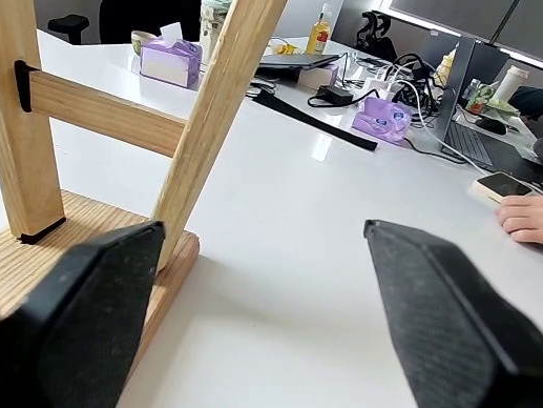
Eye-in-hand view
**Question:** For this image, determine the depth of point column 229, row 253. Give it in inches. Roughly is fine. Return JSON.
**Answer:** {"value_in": 12}

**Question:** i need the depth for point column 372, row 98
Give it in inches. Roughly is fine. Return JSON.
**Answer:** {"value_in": 25}

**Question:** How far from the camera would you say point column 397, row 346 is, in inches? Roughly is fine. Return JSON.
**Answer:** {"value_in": 3}

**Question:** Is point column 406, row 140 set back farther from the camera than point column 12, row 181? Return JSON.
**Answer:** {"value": true}

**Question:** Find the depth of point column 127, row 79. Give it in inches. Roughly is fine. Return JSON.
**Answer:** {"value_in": 23}

